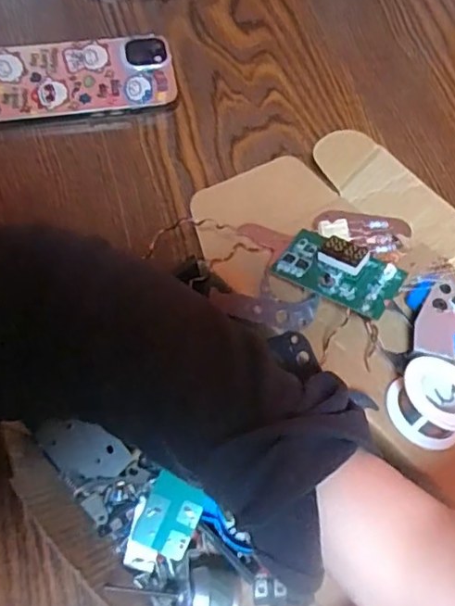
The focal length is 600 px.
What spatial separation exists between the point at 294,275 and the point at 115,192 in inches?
6.33

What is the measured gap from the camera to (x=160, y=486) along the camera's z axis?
304 millimetres

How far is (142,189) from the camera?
42.2cm

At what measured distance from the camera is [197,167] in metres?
0.437

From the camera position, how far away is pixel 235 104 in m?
0.456

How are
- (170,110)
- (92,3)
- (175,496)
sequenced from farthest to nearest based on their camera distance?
(92,3) → (170,110) → (175,496)

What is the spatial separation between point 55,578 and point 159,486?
0.072 metres

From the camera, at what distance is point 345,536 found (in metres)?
0.201

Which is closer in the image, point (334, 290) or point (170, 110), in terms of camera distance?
point (334, 290)

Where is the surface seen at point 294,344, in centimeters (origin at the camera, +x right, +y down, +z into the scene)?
(3.6, 2.2, 31.6)

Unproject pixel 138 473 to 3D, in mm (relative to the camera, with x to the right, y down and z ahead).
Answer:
(-47, 91, 324)

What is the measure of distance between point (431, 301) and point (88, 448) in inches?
8.13

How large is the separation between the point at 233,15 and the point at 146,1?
0.253 ft

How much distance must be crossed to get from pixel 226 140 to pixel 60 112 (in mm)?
122

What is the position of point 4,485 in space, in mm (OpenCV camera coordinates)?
(-121, 99, 334)

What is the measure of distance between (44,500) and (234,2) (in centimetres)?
41.4

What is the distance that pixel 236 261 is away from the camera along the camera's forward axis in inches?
13.91

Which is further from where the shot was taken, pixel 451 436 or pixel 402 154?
pixel 402 154

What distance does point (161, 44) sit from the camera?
0.470m

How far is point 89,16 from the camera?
545 mm

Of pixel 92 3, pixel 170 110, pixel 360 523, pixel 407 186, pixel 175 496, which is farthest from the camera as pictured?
pixel 92 3

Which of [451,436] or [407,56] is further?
[407,56]

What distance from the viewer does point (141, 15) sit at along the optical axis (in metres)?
0.531
